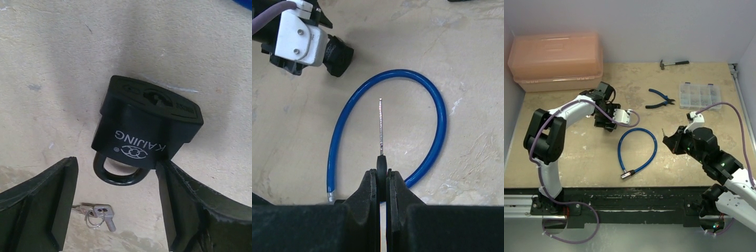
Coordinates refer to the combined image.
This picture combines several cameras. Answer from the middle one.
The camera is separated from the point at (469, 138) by 27.8 cm.
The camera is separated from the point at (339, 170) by 36.8 cm.
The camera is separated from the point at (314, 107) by 43.0 cm.
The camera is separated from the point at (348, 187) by 35.1 cm.
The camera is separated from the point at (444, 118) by 29.0 cm.
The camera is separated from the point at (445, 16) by 33.1 cm.
